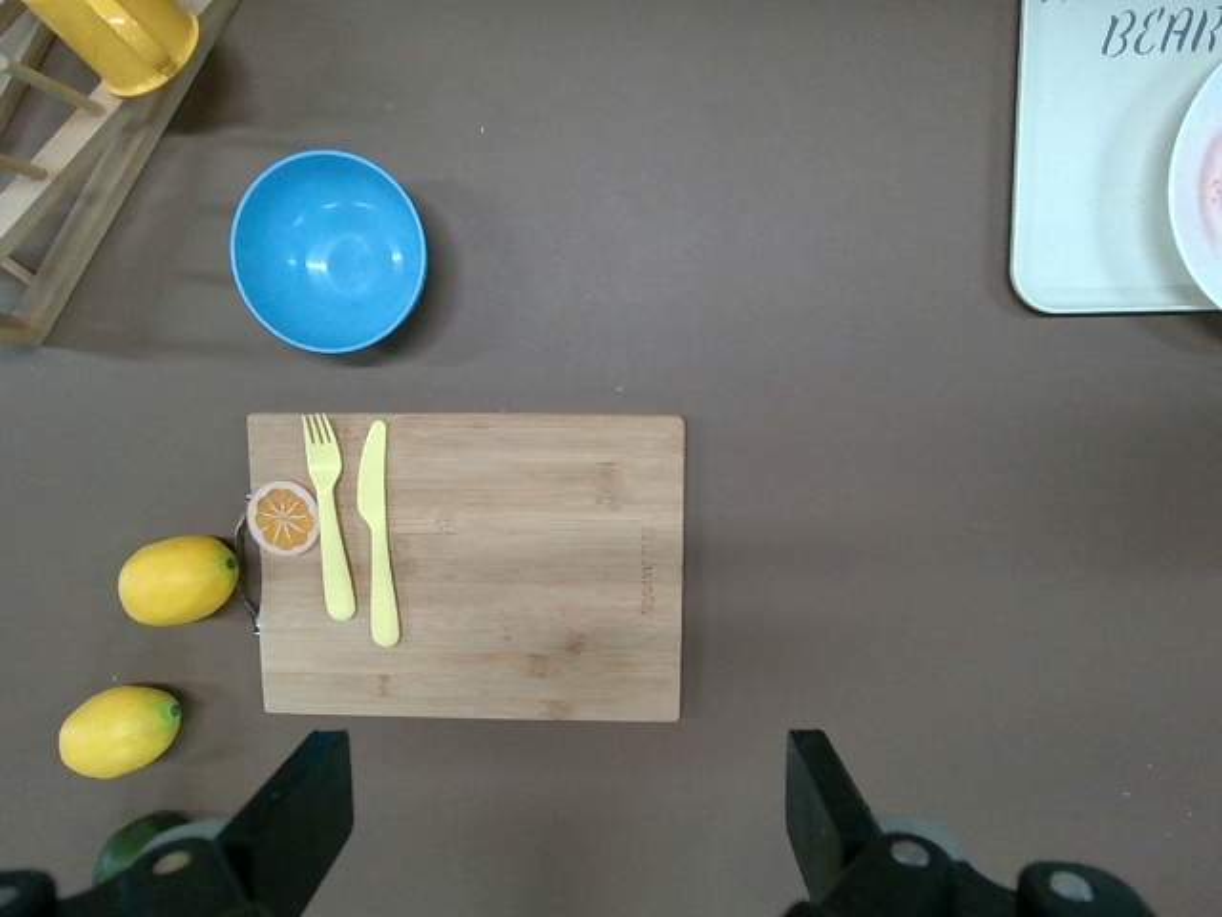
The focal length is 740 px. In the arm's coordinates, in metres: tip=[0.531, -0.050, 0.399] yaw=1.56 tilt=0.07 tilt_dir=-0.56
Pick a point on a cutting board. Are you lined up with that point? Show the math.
Cutting board: at (537, 524)
Going straight down, the gripper lands at: (624, 469)
Offset right in the picture: about -0.067 m
Offset up in the picture: about -0.041 m
Picture right, in the arm's axes = (cos(yaw), sin(yaw)) = (cos(1.56), sin(1.56)) = (0.011, 1.000)
Picture up, in the arm's axes = (-sin(yaw), cos(yaw)) = (-1.000, 0.011)
Move = offset right * picture right + offset up * picture up = -0.067 * (0.011, 1.000) + (-0.041) * (-1.000, 0.011) = (0.040, -0.067) m
Target = tip + move = (0.531, -0.050) + (0.040, -0.067) = (0.571, -0.117) m
Length of the move = sqrt(0.040^2 + (-0.067)^2) = 0.078 m
Lined up (within 0.02 m)? 0.078 >= 0.02, so no
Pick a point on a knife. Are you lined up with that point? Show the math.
Knife: at (371, 478)
Going straight down, the gripper lands at: (624, 469)
Offset right in the picture: about -0.190 m
Offset up in the picture: about -0.004 m
Picture right, in the arm's axes = (cos(yaw), sin(yaw)) = (cos(1.56), sin(1.56)) = (0.011, 1.000)
Picture up, in the arm's axes = (-sin(yaw), cos(yaw)) = (-1.000, 0.011)
Move = offset right * picture right + offset up * picture up = -0.190 * (0.011, 1.000) + (-0.004) * (-1.000, 0.011) = (0.002, -0.190) m
Target = tip + move = (0.531, -0.050) + (0.002, -0.190) = (0.533, -0.240) m
Length of the move = sqrt(0.002^2 + (-0.190)^2) = 0.190 m
Lined up (within 0.02 m)? 0.190 >= 0.02, so no
